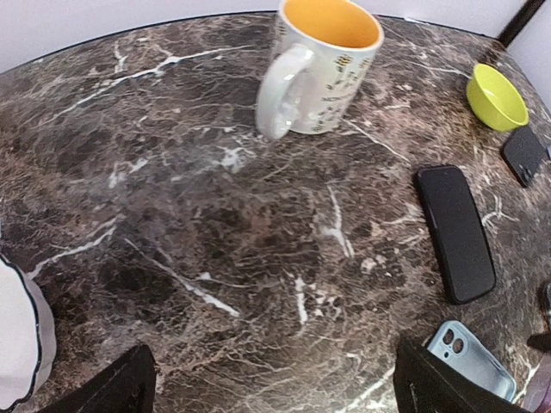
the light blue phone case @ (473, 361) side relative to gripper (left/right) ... right
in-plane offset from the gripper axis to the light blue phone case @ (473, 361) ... right 21.2 centimetres, then down 15.3 centimetres
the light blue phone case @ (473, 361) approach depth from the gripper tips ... 8.2 centimetres
